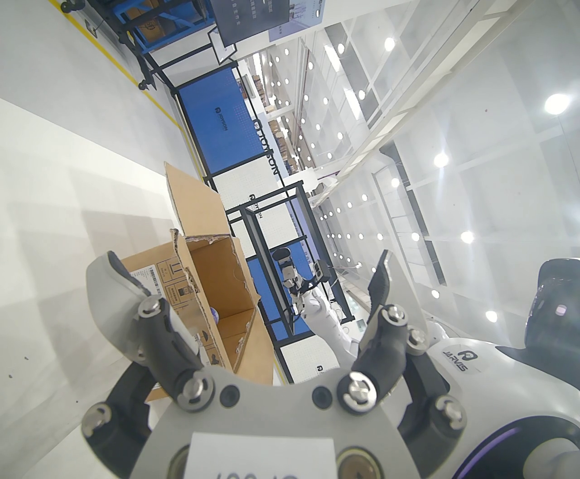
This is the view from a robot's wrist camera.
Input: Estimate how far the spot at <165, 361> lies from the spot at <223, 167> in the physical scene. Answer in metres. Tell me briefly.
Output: roughly 3.65 m
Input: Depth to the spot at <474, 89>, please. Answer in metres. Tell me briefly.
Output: That's 3.20 m.
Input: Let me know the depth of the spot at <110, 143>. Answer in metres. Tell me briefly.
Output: About 1.48 m.
